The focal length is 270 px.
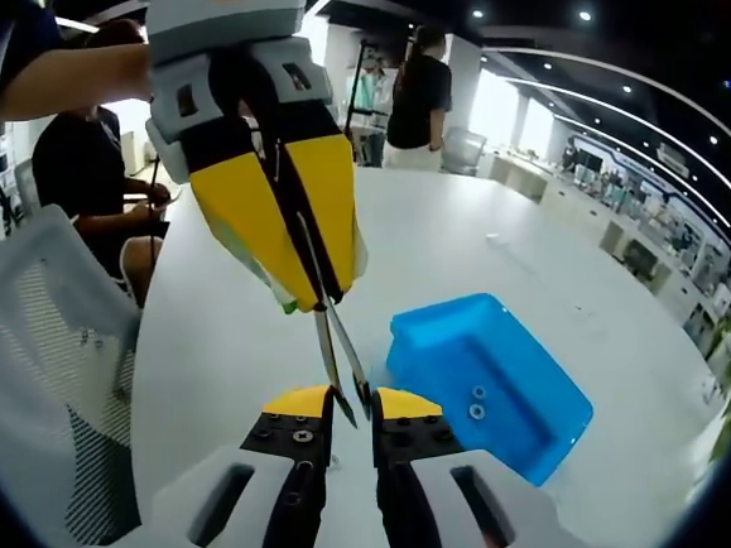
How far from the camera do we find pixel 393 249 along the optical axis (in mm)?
397

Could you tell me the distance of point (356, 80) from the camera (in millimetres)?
1493

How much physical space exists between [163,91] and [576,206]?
9.046ft

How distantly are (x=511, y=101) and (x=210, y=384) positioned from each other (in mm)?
5470

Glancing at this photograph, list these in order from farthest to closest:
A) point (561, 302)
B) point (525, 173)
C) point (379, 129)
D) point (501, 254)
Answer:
point (525, 173)
point (379, 129)
point (501, 254)
point (561, 302)

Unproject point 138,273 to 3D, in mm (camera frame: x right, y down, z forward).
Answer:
(-550, 1, 477)

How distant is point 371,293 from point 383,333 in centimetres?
6.1

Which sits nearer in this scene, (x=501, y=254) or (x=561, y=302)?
(x=561, y=302)

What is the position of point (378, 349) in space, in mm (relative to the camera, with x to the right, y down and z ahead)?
(12, 70, 242)

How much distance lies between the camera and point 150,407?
14.1cm

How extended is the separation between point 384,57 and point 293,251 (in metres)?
1.996

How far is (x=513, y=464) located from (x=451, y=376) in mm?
103

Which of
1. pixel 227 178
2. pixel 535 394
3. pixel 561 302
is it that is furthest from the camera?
pixel 561 302

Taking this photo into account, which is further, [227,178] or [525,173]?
[525,173]

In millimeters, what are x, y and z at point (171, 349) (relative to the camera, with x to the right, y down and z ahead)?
(-177, 70, 191)

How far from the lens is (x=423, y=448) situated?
6.6 centimetres

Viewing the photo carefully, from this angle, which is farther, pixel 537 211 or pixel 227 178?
pixel 537 211

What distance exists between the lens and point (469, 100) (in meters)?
3.420

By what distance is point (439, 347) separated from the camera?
0.251 metres

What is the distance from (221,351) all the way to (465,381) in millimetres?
221

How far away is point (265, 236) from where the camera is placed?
0.219ft

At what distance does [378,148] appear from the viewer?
236.4 centimetres

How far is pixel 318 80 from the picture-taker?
0.280 ft
